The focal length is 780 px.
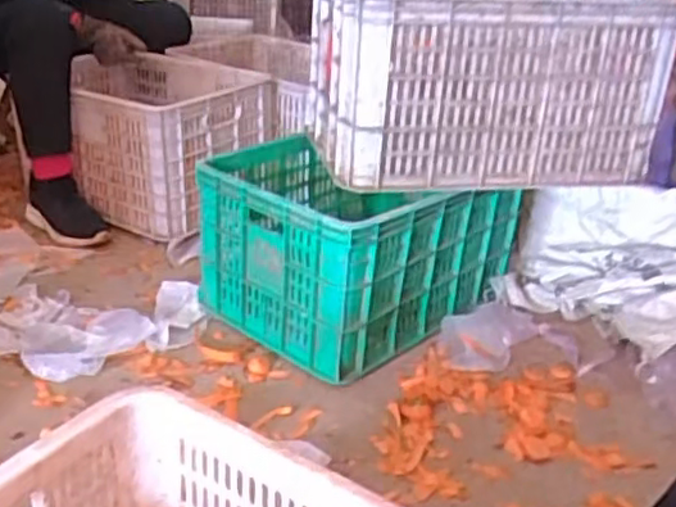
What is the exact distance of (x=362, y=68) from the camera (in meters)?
1.076

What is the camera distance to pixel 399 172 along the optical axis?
3.826 feet

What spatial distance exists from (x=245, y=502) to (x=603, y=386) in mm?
716

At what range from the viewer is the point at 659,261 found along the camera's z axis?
131.3 cm

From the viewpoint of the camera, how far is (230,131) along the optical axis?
1580 millimetres

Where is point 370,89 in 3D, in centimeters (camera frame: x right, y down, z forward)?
(4.4, -22.9, 108.8)

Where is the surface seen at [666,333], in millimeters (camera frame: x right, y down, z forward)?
(481, 116, 1184)

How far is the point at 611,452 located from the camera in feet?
3.460

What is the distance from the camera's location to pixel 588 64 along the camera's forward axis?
1.144m

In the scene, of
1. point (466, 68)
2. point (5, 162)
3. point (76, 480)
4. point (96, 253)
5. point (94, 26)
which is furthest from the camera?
point (5, 162)

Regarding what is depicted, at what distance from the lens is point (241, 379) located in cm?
114.7

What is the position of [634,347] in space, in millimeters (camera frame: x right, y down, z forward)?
(446, 140, 1214)

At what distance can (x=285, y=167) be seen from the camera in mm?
1379

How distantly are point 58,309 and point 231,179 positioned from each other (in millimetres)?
373

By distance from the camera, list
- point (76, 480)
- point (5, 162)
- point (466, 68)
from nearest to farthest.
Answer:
point (76, 480), point (466, 68), point (5, 162)

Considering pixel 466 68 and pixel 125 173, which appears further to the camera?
pixel 125 173

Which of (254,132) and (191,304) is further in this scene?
(254,132)

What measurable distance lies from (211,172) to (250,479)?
66.5 cm

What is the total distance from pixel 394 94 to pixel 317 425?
468 mm

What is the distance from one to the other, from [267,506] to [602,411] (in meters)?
0.672

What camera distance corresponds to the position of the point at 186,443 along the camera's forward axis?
2.188 ft

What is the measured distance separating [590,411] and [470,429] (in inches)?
7.52

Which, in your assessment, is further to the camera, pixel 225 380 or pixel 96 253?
pixel 96 253
